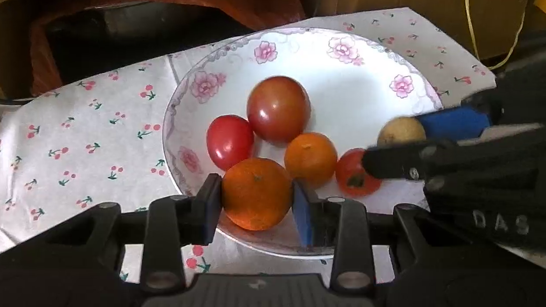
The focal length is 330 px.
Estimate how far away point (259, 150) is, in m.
0.21
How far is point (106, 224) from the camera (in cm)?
8.0
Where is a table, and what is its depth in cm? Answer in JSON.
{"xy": [49, 153], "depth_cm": 22.7}
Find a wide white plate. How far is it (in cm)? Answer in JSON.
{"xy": [359, 65], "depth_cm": 25.1}
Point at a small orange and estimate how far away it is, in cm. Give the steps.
Position in the image: (309, 158)
Edge pixels: (287, 144), (334, 171)
Size in pixels = sqrt((334 - 287)^2 + (171 - 144)^2) = 54 px
Real size: about 3.1 cm
Distance = focal length * real size / size in pixels = 330 * 3.1 / 54 = 18.9 cm
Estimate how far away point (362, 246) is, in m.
0.07
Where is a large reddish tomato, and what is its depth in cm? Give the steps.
Position in the image: (278, 108)
Edge pixels: (250, 126), (306, 93)
Size in pixels = sqrt((306 - 250)^2 + (126 - 93)^2) = 65 px
Real size: about 4.0 cm
Distance = focal length * real size / size in pixels = 330 * 4.0 / 65 = 20.3 cm
